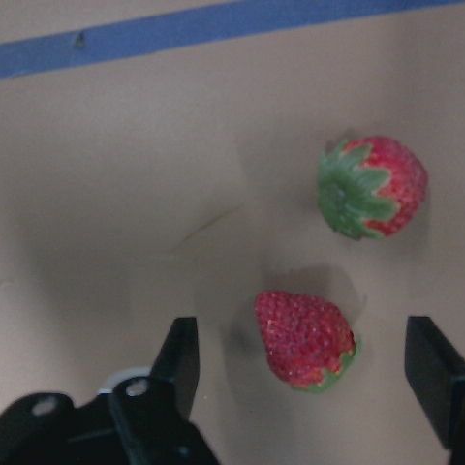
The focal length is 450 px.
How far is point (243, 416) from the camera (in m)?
0.186
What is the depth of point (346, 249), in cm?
16.1
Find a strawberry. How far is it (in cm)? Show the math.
Position in the image: (372, 181)
Endpoints: (318, 188), (425, 188)
Apparent span = 425 − 318 = 107 px
True span ≈ 3.1 cm
Distance = focal length × true span ÷ apparent span = 450 × 3.1 ÷ 107 = 13.0 cm
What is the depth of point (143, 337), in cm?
17.1
